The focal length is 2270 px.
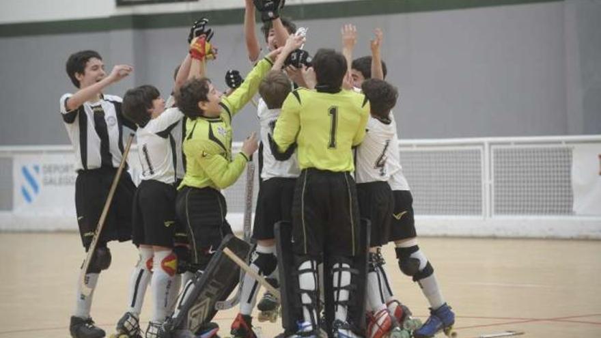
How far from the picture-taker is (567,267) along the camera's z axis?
23.5 meters

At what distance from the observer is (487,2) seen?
1459 inches

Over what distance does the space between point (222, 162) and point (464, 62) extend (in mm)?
23024

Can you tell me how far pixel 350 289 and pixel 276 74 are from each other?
157cm

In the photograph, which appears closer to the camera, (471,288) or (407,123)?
(471,288)

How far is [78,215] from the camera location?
54.5 feet

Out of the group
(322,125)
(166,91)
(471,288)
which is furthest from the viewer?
(166,91)

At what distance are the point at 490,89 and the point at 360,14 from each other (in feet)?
9.91

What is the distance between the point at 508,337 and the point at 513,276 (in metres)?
7.07

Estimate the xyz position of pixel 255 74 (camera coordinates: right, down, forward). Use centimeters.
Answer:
(-31, -64, 1548)

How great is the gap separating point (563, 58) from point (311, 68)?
2103cm

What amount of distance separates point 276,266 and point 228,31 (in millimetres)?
25454

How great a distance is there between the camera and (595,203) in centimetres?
2902

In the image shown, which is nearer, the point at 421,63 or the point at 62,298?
the point at 62,298

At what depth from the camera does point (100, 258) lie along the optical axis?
16.3 meters

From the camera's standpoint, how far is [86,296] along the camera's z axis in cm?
1625

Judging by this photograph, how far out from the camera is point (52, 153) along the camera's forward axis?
116ft

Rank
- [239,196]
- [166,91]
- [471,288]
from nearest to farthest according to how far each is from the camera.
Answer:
[471,288]
[239,196]
[166,91]

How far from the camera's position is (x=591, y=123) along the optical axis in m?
34.9

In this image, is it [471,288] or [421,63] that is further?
[421,63]

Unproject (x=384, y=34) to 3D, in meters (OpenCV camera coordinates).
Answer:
(1.43, -2.30, 38.87)

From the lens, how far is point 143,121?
1588 centimetres

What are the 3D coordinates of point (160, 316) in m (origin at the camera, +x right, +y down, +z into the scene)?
(-0.95, 1.00, 15.40)
